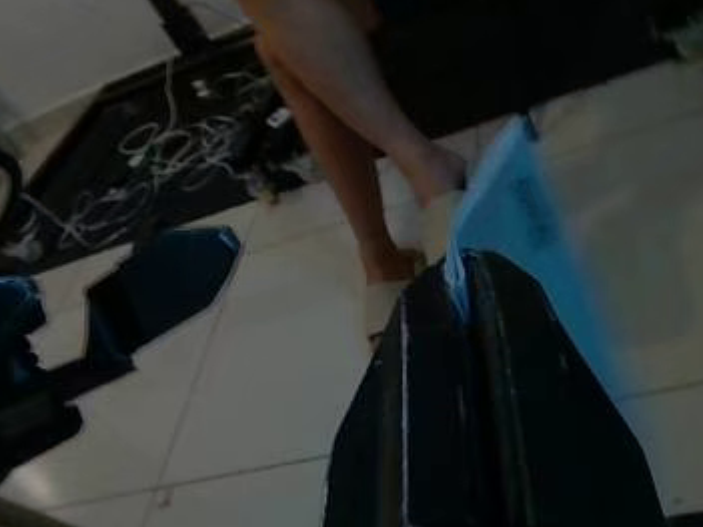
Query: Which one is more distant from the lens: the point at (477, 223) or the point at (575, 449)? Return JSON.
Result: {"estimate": "point at (477, 223)"}
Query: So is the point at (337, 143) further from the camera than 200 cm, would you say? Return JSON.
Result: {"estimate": false}
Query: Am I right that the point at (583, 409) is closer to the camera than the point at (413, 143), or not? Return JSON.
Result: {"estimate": true}
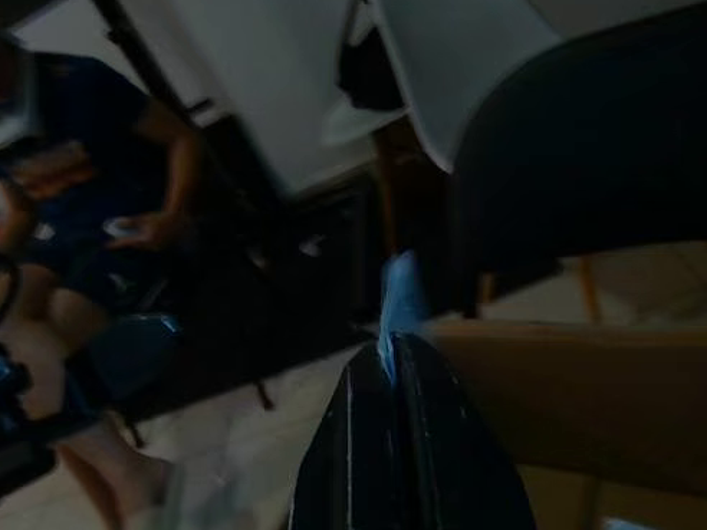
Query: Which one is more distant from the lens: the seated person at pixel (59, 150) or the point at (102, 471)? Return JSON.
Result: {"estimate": "seated person at pixel (59, 150)"}
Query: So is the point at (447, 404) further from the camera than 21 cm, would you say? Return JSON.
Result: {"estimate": false}
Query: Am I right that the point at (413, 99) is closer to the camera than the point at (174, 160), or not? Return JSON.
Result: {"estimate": true}
